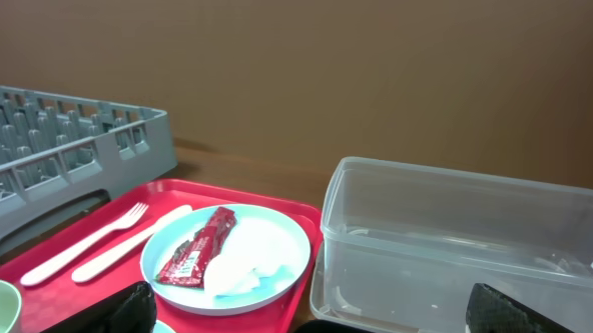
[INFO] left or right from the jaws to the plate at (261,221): left
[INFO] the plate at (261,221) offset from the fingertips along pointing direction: 301 mm
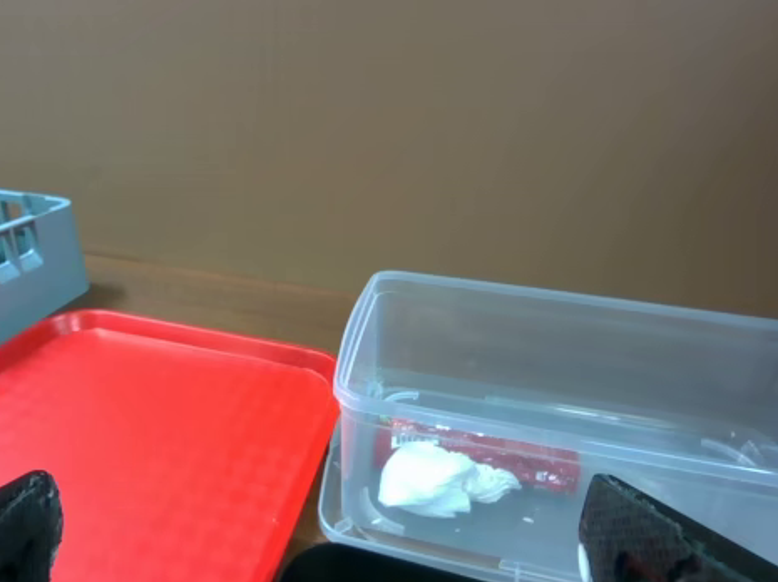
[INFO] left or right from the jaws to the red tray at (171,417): left
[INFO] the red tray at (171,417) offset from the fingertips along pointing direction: 259 mm
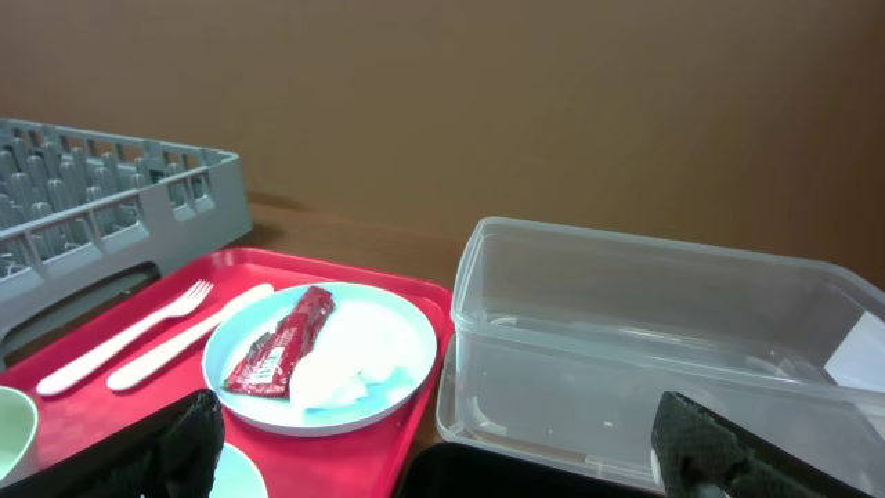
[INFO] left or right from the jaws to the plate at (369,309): left
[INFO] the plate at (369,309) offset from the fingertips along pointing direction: 296 mm
